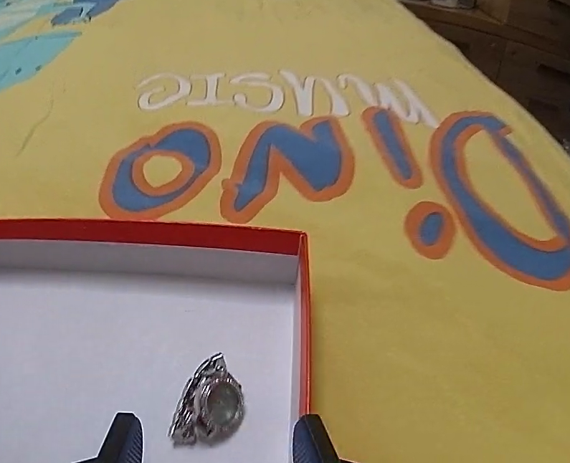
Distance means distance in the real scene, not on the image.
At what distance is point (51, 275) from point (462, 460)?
23.8 cm

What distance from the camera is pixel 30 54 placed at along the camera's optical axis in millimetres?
546

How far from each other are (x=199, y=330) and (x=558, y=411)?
0.644 feet

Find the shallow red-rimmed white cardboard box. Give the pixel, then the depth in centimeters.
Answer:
(301, 340), 18.3 centimeters

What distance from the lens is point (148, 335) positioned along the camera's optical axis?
0.681 ft

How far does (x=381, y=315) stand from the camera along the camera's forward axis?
22.3cm

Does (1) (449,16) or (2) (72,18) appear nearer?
(2) (72,18)

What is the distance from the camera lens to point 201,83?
1.393ft

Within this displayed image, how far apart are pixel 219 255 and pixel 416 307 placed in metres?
0.11

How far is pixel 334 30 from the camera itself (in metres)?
0.62

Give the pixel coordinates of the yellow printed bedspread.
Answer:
[459,398]

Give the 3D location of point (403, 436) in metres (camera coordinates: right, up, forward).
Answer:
(0.055, -0.088, 0.176)

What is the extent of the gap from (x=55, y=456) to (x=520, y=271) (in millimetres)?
283

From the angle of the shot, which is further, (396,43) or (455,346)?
(396,43)

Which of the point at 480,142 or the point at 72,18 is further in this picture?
the point at 72,18

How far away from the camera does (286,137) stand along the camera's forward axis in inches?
13.20

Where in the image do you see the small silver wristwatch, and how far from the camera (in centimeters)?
(211,408), 17.9 centimeters

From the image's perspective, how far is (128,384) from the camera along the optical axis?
0.19 metres

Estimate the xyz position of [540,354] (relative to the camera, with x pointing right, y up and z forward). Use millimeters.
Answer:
(146, -60, 213)

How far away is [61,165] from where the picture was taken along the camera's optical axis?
308 mm
